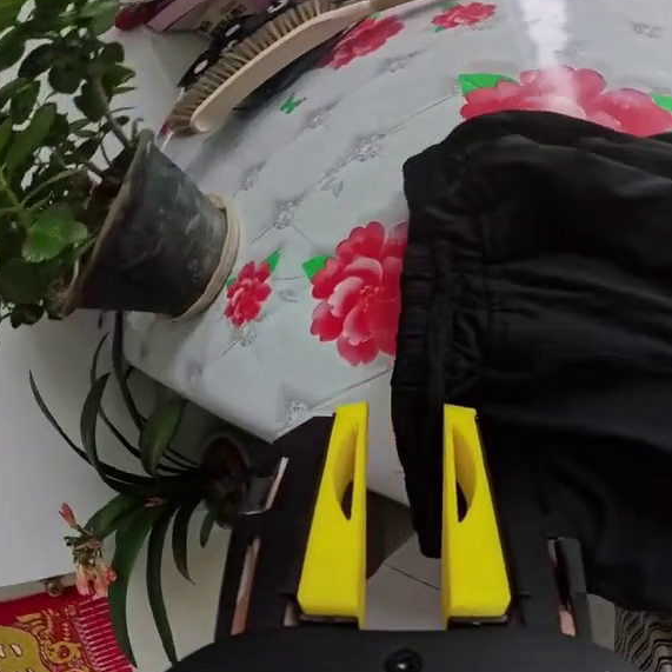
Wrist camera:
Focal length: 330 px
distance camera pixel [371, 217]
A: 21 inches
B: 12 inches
B
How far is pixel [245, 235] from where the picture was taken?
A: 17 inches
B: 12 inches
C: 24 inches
A
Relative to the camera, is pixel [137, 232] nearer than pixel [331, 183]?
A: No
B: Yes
B
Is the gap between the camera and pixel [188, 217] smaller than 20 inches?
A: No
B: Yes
B
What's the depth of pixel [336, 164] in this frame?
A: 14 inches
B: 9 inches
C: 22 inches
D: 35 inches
A
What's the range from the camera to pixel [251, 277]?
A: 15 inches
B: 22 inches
A
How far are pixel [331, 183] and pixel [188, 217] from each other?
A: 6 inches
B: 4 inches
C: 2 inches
A
